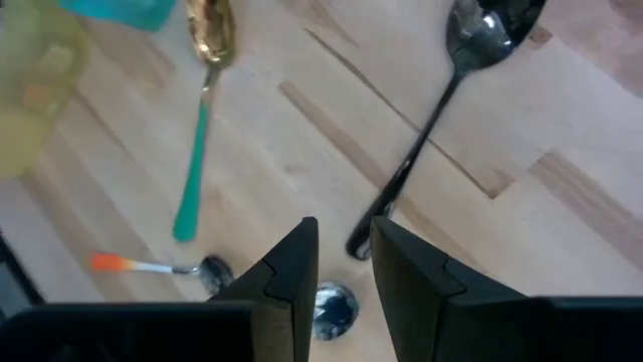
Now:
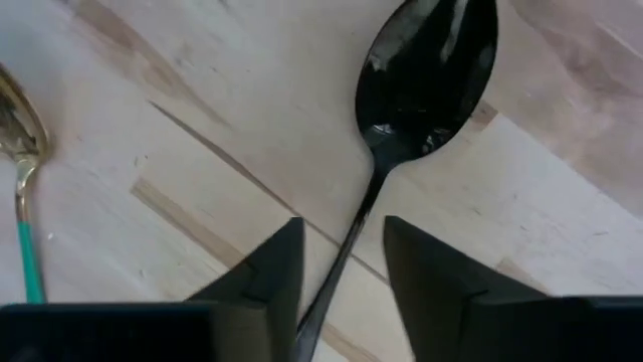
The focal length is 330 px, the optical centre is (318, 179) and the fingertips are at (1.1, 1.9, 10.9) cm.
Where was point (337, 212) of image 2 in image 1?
[422, 108]
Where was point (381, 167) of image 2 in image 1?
[458, 74]
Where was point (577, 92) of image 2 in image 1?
[616, 20]
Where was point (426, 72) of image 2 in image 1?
out of view
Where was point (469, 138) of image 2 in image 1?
[528, 54]
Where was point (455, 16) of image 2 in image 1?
out of view
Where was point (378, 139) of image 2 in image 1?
[459, 51]
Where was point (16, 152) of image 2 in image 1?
[213, 55]
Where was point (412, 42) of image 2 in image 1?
out of view
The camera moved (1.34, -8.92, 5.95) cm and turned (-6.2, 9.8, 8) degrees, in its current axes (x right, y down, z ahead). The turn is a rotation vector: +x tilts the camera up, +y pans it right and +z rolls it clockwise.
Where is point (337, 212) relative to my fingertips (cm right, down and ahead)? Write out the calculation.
Match in image 1: (422, 108)
Lens distortion: small
With the camera's turn undone = (422, 108) rotated by (6.2, -9.8, -8) degrees = (352, 63)
Parallax in y = 63 − 212 = -149 px
Pixels from centre = 63 − 179 = -116 px
Depth = (focal length × move down − pixels from centre × move ahead) / parallax = (330 × (-8.92) − (-116) × 5.95) / (-149) = (-2943.6 − (-690.2)) / (-149) = -2253.4 / (-149) = 15.1 cm
Right of the camera = (x − centre x) × depth / focal length = (337 − 318) × 15.1 / 330 = 0.9 cm
Down from the camera = (y − centre y) × depth / focal length = (212 − 179) × 15.1 / 330 = 1.5 cm
Offset = (right, down, depth) − fingertips = (0.9, 1.5, 15.1) − (1.1, 1.9, 10.9) = (-0.2, -0.4, 4.2) cm
If I closed now, would that point be between the fingertips? no
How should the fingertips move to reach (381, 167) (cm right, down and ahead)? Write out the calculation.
Match in image 1: (458, 74)
Lens distortion: small
With the camera's turn undone = (458, 74) rotated by (6.2, -9.8, -8) degrees = (382, 25)
Parallax in y = 25 − 167 = -142 px
Pixels from centre = 25 − 179 = -154 px
Depth = (focal length × move down − pixels from centre × move ahead) / parallax = (330 × (-8.92) − (-154) × 5.95) / (-142) = (-2943.6 − (-916.3)) / (-142) = -2027.3 / (-142) = 14.3 cm
Right of the camera = (x − centre x) × depth / focal length = (381 − 318) × 14.3 / 330 = 2.7 cm
Down from the camera = (y − centre y) × depth / focal length = (167 − 179) × 14.3 / 330 = -0.5 cm
Offset = (right, down, depth) − fingertips = (2.7, -0.5, 14.3) − (1.1, 1.9, 10.9) = (1.6, -2.4, 3.4) cm
If I closed now, would that point be between the fingertips? no
